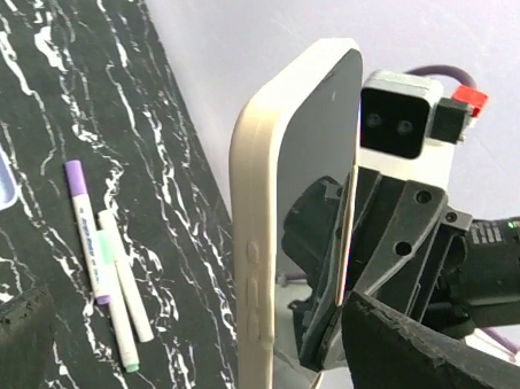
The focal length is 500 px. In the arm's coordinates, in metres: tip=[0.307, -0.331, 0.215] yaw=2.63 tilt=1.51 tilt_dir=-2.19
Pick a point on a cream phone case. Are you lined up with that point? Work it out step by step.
Cream phone case: pixel (330, 56)
Where the gripper would land if lowered vertically: (196, 297)
Gap right in the image: about -0.022 m (measured in the arm's xy plane; from this camera angle, the point appears right of the landing spot)
Gap up in the image: about 0.051 m
Image right, in the arm's axes = (cos(yaw), sin(yaw)) = (cos(2.63), sin(2.63)) = (-0.872, 0.490)
Image up, in the arm's axes = (-sin(yaw), cos(yaw)) = (-0.490, -0.872)
Move = gap right * image right + gap up * image up = -0.022 * (-0.872, 0.490) + 0.051 * (-0.490, -0.872) = (-0.006, -0.055) m
Target = tip + move = (0.307, -0.331) + (-0.006, -0.055) = (0.301, -0.386) m
Length of the move = sqrt((-0.006)^2 + (-0.055)^2) = 0.055 m
Lined up (within 0.02 m)? 0.055 >= 0.02, so no
